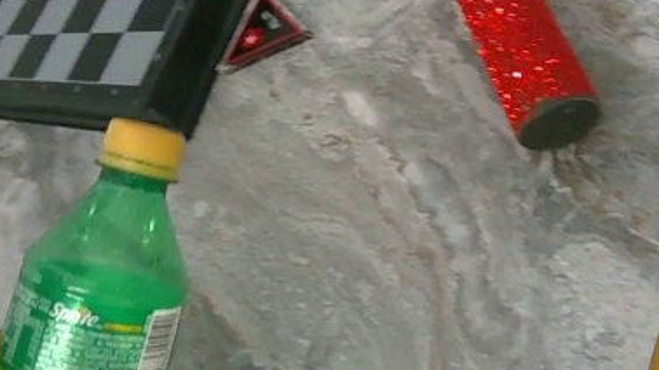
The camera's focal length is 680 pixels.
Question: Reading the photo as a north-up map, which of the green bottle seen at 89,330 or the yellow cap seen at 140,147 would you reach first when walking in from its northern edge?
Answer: The yellow cap.

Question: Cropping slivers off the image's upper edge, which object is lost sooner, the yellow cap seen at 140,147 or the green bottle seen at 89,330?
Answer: The yellow cap.

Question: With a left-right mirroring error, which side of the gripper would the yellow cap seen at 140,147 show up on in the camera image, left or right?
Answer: Right.

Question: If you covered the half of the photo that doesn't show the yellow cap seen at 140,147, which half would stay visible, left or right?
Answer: Left.

